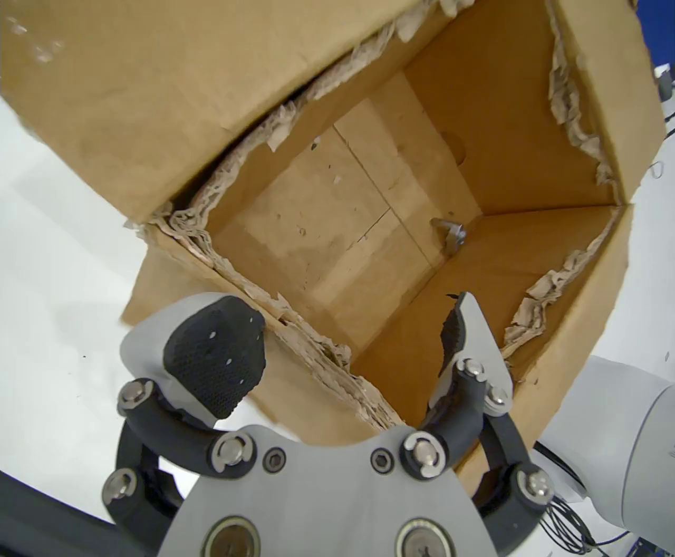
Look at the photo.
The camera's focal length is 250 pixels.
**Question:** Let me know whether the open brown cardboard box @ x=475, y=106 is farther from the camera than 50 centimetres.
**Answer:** no

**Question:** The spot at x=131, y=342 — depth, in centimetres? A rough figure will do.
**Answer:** 7 centimetres

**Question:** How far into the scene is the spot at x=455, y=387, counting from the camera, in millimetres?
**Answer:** 77 millimetres

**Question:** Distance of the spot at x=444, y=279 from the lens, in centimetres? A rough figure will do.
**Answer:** 29 centimetres

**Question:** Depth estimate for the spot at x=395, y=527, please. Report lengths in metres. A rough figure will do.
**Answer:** 0.05 metres

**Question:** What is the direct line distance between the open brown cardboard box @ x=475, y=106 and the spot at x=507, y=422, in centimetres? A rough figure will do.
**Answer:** 27 centimetres

